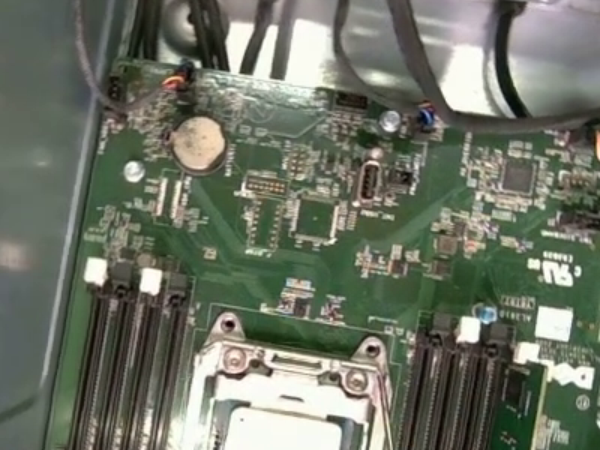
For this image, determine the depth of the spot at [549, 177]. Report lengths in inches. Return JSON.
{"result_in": 9.3}

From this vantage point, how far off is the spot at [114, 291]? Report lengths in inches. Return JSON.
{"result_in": 8.4}

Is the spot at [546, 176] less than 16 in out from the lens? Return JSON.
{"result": true}

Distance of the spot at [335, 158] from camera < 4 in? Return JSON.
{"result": false}

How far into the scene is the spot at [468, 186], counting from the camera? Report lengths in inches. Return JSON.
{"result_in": 9.2}

